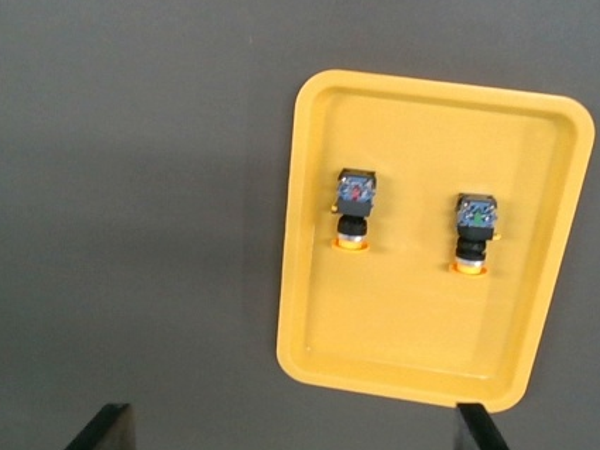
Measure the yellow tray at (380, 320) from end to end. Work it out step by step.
Real span ≈ 26.2 cm
Opposite edges: (287, 225), (560, 258)
Span in the image = √((560 − 287)² + (258 − 225)²) = 275 px
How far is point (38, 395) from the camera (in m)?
0.69
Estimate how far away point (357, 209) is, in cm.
51.6
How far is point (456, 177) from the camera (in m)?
0.53
